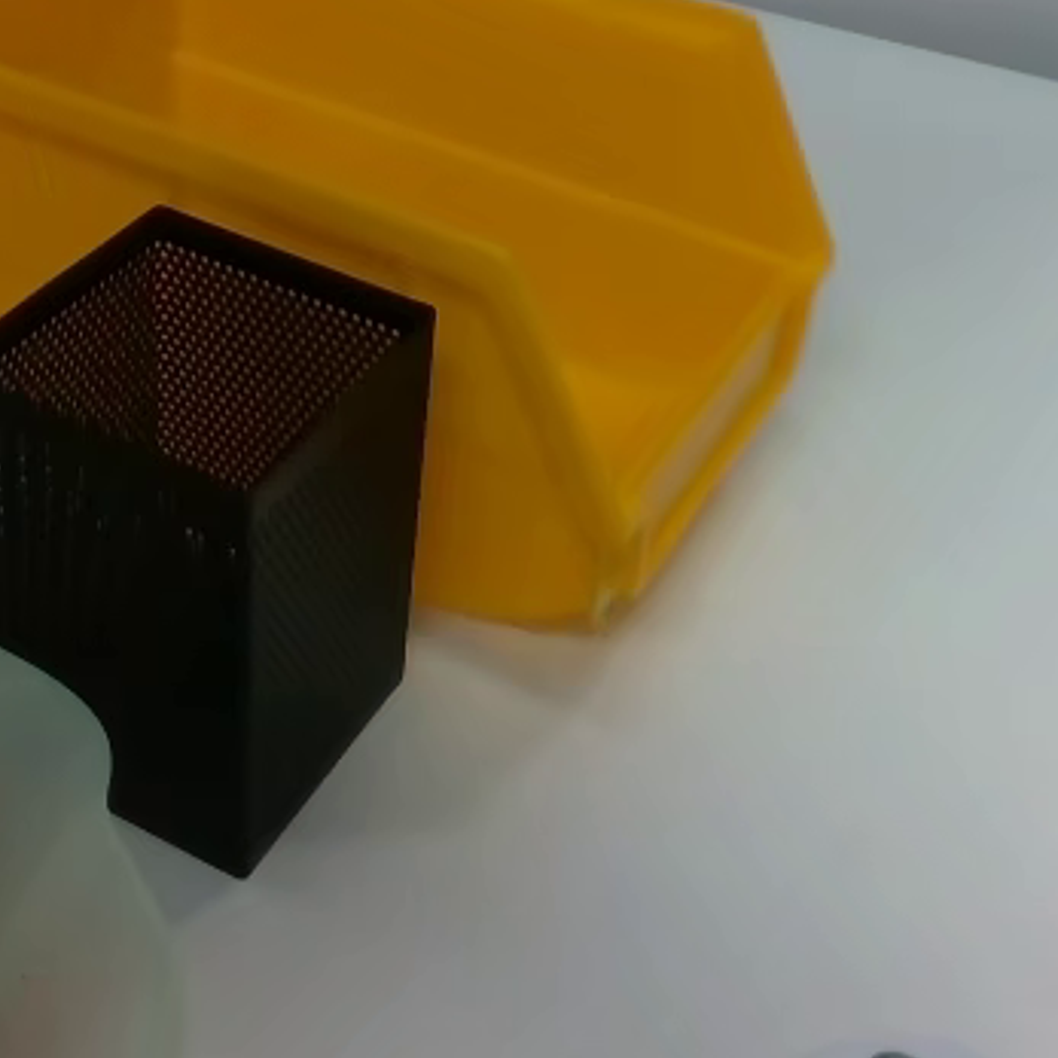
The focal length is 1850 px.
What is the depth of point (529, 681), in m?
0.448
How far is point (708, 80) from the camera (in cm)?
48.6
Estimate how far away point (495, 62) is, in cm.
51.5
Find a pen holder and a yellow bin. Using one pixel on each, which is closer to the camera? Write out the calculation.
Pen holder: pixel (187, 428), depth ≈ 43.4 cm
Yellow bin: pixel (547, 147), depth ≈ 51.9 cm
Compare the depths: 43.4 < 51.9
Closer: pen holder
